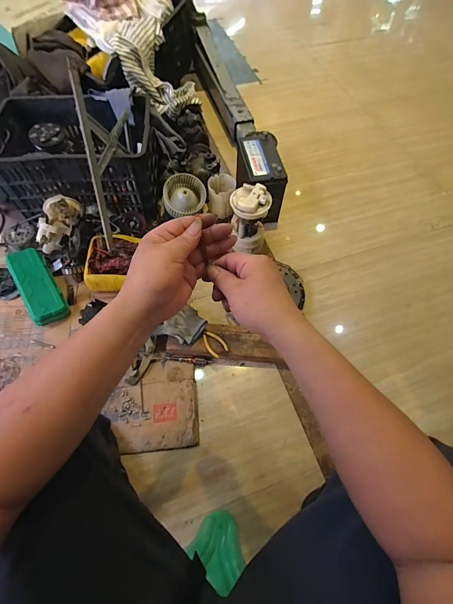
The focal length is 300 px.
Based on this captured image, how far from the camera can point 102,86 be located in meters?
1.11

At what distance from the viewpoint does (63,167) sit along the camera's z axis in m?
0.93

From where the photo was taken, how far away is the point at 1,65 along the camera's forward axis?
1.00 meters

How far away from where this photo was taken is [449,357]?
0.89 m

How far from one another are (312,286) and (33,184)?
3.154 feet

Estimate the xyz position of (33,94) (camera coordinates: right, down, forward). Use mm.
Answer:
(-669, -720, 1038)

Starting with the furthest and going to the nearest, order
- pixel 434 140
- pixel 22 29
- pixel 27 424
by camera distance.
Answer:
pixel 434 140
pixel 22 29
pixel 27 424

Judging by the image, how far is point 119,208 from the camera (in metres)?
1.07

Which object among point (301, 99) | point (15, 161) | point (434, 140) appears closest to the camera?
point (15, 161)

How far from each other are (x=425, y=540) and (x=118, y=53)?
1437 millimetres

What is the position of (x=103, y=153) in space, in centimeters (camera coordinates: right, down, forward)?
(-35.1, -42.4, 85.3)

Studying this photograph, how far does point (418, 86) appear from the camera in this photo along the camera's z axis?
5.361 feet

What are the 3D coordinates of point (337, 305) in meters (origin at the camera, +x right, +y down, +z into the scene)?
(0.359, 0.013, 0.972)

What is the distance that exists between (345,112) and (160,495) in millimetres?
1787

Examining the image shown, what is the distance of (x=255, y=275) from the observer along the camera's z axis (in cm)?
31.2

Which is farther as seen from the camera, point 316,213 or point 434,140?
point 434,140

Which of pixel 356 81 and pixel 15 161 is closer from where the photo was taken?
pixel 15 161

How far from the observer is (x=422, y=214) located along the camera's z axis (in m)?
1.18

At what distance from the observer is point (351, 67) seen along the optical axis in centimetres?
175.9

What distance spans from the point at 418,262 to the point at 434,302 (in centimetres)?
16.3

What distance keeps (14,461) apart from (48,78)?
1.36 metres

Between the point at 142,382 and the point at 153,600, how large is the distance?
50.3cm

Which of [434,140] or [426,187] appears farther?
[434,140]
